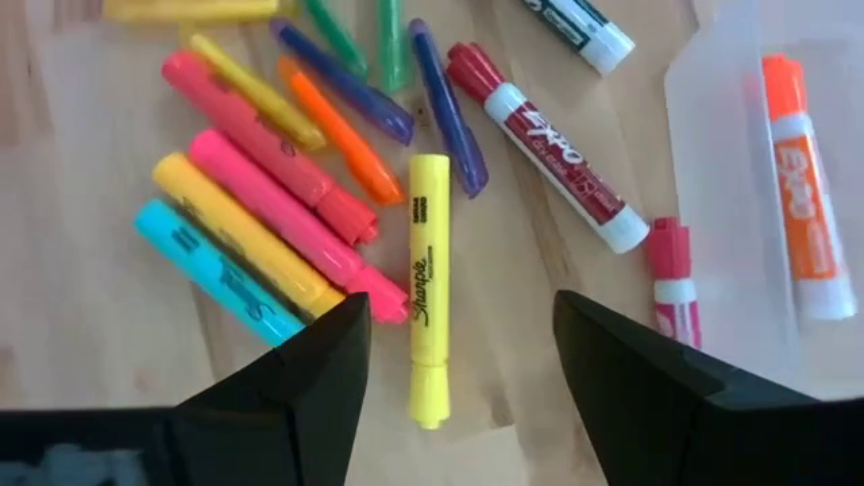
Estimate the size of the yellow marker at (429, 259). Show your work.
Physical span ≈ 12.0 cm
Opposite edges: (429, 154), (429, 429)
Span in pixels = 429 − 154 = 275 px
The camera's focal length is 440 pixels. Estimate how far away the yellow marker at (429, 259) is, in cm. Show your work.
Distance from the camera = focal length × physical span ÷ span in pixels = 440 × 12.0 ÷ 275 = 19.2 cm
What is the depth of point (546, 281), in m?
0.207
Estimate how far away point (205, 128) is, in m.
0.209
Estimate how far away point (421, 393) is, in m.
0.192
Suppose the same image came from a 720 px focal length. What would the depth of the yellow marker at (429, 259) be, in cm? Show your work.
Distance from the camera = focal length × physical span ÷ span in pixels = 720 × 12.0 ÷ 275 = 31.4 cm
